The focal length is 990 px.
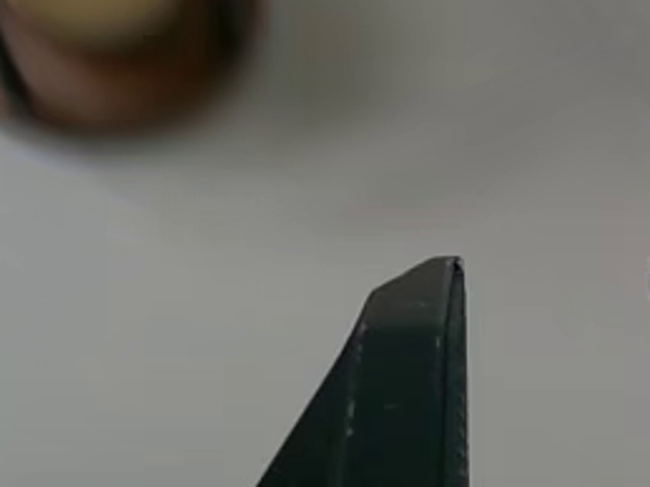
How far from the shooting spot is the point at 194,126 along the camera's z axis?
309 millimetres

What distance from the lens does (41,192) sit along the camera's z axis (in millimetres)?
303

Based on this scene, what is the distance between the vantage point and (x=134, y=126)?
30.9 cm

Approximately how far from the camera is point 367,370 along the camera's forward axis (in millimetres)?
75

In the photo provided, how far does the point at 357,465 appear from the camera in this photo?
6.8 cm

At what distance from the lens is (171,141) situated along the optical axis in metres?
0.31

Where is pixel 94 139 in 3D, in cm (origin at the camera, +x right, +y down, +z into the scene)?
(-6.9, -3.2, 30.9)

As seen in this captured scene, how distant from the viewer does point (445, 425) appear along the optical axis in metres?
0.07

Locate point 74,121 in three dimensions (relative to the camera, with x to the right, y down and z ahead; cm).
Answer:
(-7.5, -3.7, 31.0)

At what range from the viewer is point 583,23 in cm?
33.9

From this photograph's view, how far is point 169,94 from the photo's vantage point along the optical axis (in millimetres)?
312

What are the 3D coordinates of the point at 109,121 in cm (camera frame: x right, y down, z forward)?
(-6.5, -3.7, 30.9)
